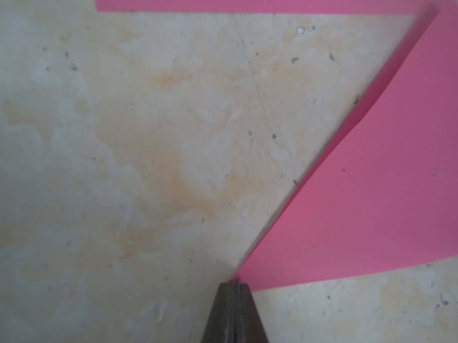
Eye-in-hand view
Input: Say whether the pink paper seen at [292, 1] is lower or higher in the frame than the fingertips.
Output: higher
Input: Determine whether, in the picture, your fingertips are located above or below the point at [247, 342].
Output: above
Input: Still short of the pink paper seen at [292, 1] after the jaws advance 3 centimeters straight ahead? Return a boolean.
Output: true
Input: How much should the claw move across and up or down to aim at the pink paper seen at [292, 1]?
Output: 3.3 centimeters to the right; 11.5 centimeters up
